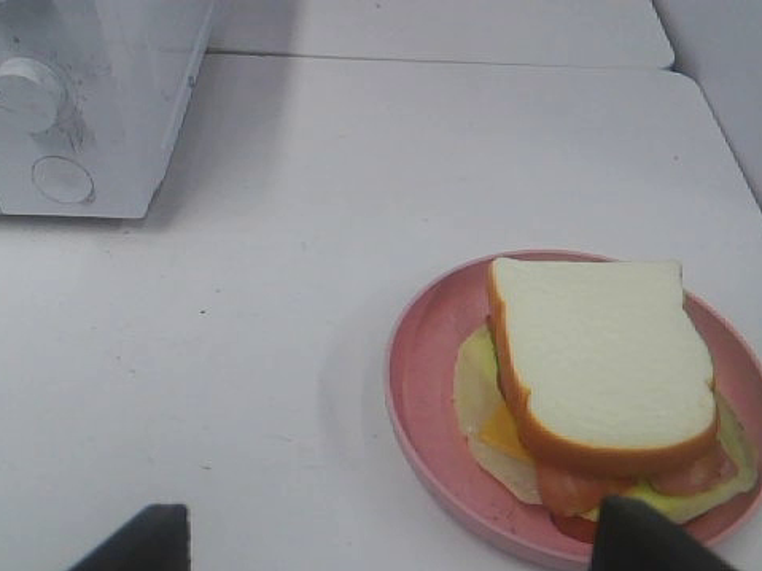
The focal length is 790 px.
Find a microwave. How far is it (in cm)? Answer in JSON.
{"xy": [27, 107], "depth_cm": 42.8}
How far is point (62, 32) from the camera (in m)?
0.41
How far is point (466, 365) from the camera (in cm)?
43.8
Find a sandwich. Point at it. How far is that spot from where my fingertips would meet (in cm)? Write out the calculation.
Where the fingertips would meet: at (391, 559), depth ~ 12.0 cm
Sandwich: at (589, 401), depth ~ 38.2 cm
Ahead = object depth - fingertip depth = 38.2 - 12.0 = 26.2 cm
Right of the fingertips ~ 9.5 cm
Down from the fingertips ~ -0.8 cm
Straight-line distance = sqrt(ahead**2 + right**2 + down**2) = sqrt(26.2**2 + 9.5**2 + (-0.8)**2) = 27.9 cm
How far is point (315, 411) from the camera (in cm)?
43.9
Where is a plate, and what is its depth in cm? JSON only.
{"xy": [444, 314], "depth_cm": 47.0}
